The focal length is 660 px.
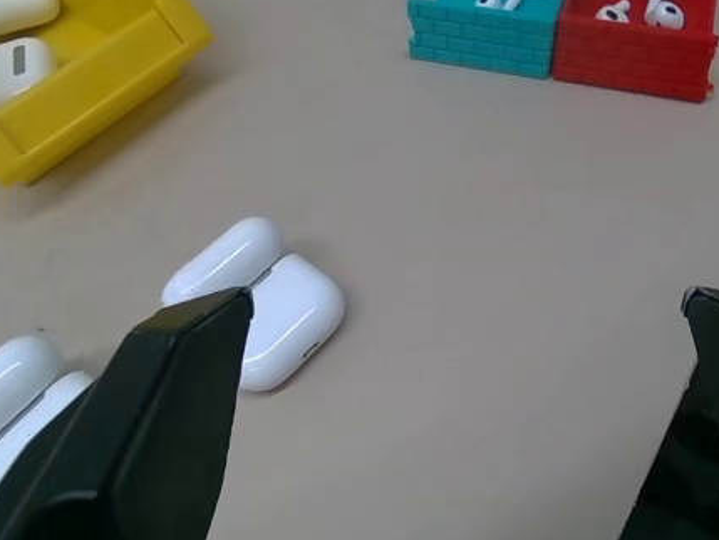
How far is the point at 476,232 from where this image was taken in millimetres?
265

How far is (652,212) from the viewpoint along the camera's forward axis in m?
0.26

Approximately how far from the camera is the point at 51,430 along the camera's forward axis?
70 millimetres

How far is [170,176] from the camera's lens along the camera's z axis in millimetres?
301

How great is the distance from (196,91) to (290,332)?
0.16 metres

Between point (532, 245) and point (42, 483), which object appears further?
point (532, 245)

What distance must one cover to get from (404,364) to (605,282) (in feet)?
0.27

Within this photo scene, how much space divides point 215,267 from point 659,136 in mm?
199

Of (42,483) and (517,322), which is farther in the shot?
(517,322)

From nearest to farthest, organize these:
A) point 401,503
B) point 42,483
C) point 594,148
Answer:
1. point 42,483
2. point 401,503
3. point 594,148

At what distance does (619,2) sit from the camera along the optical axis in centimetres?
33.5

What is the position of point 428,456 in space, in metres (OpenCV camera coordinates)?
(0.023, 0.061, 0.214)

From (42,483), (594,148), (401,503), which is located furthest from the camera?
(594,148)

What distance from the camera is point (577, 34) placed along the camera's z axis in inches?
11.44

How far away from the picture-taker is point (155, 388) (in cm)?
7.1

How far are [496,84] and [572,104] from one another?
0.04 m

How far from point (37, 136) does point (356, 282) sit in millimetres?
146

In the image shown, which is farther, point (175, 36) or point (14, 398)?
point (175, 36)

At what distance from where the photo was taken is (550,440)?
0.21 metres

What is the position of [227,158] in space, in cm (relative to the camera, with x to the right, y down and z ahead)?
(-5.9, -5.0, 30.4)

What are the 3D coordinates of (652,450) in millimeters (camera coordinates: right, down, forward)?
(95, 59, 206)

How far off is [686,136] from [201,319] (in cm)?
26.6

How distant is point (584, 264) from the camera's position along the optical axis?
0.820 feet
